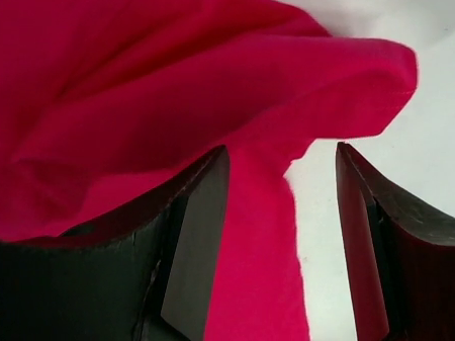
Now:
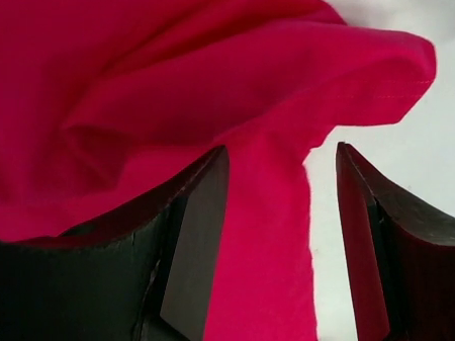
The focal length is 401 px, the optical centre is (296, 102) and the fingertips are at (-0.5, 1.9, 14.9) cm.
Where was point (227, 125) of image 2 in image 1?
[200, 144]
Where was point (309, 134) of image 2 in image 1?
[289, 146]
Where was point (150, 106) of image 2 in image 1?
[109, 132]
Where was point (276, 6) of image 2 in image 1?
[248, 17]
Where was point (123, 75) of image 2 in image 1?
[79, 100]
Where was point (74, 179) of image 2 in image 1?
[31, 211]
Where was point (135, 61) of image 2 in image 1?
[92, 84]
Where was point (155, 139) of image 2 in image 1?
[118, 164]
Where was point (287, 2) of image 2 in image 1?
[260, 12]
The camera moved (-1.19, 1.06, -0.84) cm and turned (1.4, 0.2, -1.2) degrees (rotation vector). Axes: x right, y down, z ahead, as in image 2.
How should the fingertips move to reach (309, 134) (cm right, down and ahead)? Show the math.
In image 1: (289, 146)
Lens distortion: small
Without the rotation = (289, 146) rotated by (-1.4, -0.2, 1.2) degrees = (287, 156)
Disparity in x = 287 - 309 = -22 px
Pixels from centre = 287 - 296 = -9 px
Depth = (focal length * move right - pixels from centre * move ahead) / disparity = (401 * (-1.19) - (-9) * (-0.84)) / (-22) = (-477.19 - 7.56) / (-22) = -484.75 / (-22) = 22.0 cm
Right of the camera = (x - centre x) * depth / focal length = (309 - 296) * 22.0 / 401 = 0.7 cm
Down from the camera = (y - centre y) * depth / focal length = (134 - 102) * 22.0 / 401 = 1.8 cm
From the fingertips = (right, down, depth) - fingertips = (0.7, 1.8, 22.0) - (-0.5, 1.9, 14.9) = (1.2, -0.1, 7.1) cm
Between the fingers? no
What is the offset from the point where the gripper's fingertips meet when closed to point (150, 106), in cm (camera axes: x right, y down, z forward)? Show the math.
In image 1: (109, 132)
Lens distortion: small
Without the rotation = (109, 132) rotated by (-1.4, -0.2, 1.2) degrees = (106, 138)
Disparity in x = 106 - 150 = -44 px
Pixels from centre = 106 - 296 = -190 px
Depth = (focal length * move right - pixels from centre * move ahead) / disparity = (401 * (-1.19) - (-190) * (-0.84)) / (-44) = (-477.19 - 159.6) / (-44) = -636.79 / (-44) = 14.5 cm
Right of the camera = (x - centre x) * depth / focal length = (150 - 296) * 14.5 / 401 = -5.3 cm
Down from the camera = (y - centre y) * depth / focal length = (106 - 102) * 14.5 / 401 = 0.1 cm
From the fingertips = (right, down, depth) - fingertips = (-5.3, 0.1, 14.5) - (-0.5, 1.9, 14.9) = (-4.8, -1.8, -0.4) cm
Between the fingers? maybe
